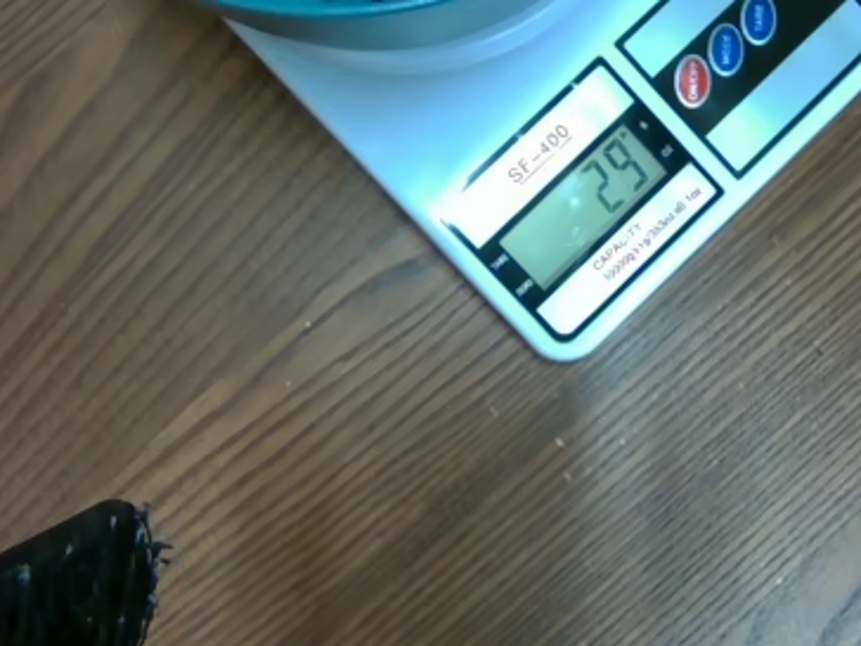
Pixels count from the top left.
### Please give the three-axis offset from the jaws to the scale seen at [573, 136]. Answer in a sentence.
The move that takes the tool tip to the scale seen at [573, 136], in its own frame, is 1.4 cm right, 1.0 cm up and 15.2 cm forward.

